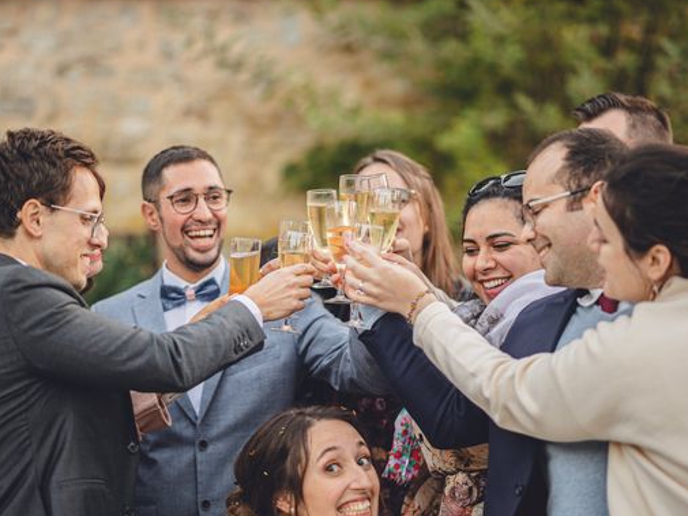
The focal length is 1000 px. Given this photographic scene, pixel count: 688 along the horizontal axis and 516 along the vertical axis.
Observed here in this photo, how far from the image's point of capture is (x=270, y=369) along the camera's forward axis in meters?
3.91

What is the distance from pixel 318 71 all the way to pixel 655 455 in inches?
274

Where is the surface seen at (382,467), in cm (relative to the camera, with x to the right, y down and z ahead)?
(14, 78, 376)

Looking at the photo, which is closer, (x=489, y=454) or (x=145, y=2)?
(x=489, y=454)

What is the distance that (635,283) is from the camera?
250 cm

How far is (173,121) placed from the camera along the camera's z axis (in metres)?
8.79

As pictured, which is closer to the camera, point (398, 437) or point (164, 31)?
point (398, 437)

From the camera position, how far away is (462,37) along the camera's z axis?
8977 mm

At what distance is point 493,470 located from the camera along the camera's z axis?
9.25ft

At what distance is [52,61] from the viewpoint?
8.72m

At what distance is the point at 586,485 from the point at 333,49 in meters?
6.83

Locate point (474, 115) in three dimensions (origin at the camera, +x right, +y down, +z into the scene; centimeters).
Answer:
(110, -120, 850)

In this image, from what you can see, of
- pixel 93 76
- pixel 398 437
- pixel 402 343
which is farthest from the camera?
pixel 93 76

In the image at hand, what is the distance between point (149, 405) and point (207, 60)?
5769 mm

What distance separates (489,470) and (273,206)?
6.24 metres

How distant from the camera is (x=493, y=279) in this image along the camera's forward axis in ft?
12.4

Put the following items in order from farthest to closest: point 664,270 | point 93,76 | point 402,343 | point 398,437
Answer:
1. point 93,76
2. point 398,437
3. point 402,343
4. point 664,270

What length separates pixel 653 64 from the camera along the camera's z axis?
867 cm

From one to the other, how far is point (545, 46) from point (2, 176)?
251 inches

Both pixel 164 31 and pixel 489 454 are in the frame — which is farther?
pixel 164 31

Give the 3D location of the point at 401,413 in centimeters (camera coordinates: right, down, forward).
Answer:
(21, 58, 374)

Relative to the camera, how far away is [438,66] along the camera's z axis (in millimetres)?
8826

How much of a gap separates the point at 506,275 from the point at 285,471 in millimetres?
1120
